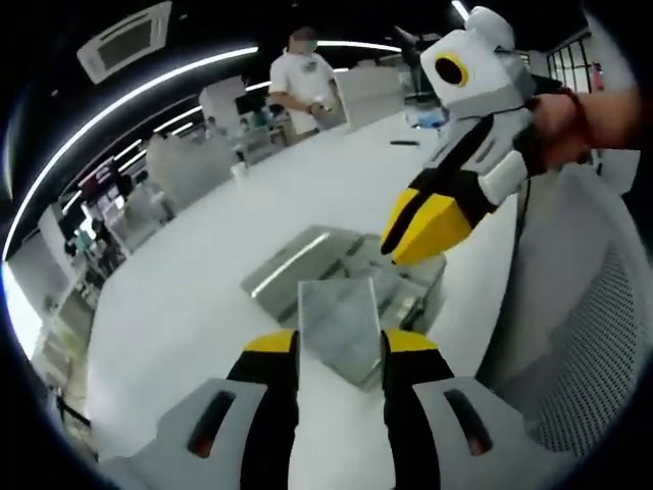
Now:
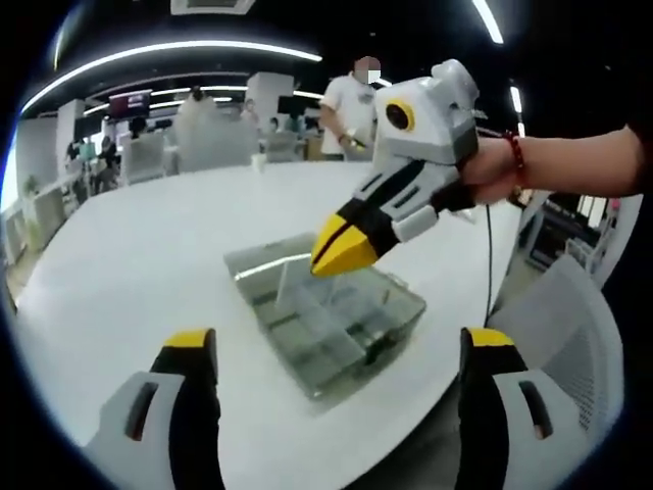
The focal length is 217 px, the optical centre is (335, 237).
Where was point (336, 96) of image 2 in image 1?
[282, 76]
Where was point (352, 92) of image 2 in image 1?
[295, 66]
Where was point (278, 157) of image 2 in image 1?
[258, 156]
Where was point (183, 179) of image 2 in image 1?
[177, 221]
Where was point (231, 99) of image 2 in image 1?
[191, 124]
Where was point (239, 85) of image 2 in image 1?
[192, 107]
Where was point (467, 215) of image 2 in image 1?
hidden
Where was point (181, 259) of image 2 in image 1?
[205, 301]
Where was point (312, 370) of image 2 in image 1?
[352, 366]
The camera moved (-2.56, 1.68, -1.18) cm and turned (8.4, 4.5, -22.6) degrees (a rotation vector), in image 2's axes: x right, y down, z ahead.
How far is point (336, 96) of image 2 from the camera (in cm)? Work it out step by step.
In image 1: (282, 76)
Lens distortion: too large to triangulate
Estimated depth ≈ 140.4 cm
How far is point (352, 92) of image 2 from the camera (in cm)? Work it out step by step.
In image 1: (295, 66)
Lens distortion: too large to triangulate
Estimated depth ≈ 142.0 cm
